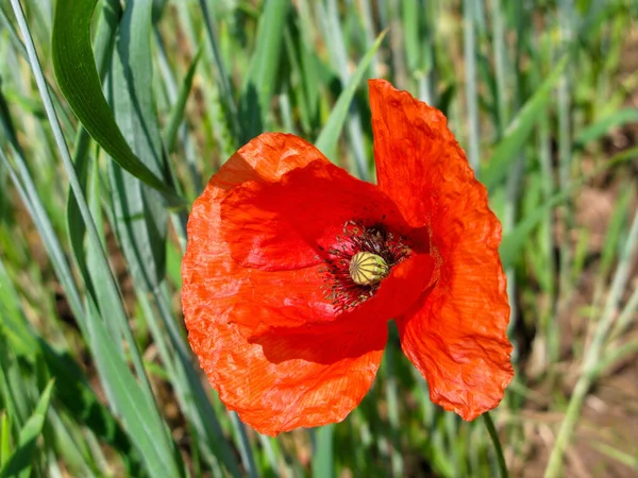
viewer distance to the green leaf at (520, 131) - 0.31 m
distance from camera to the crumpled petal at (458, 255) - 0.23 m
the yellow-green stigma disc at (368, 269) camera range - 0.27 m
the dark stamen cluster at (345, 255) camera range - 0.28 m
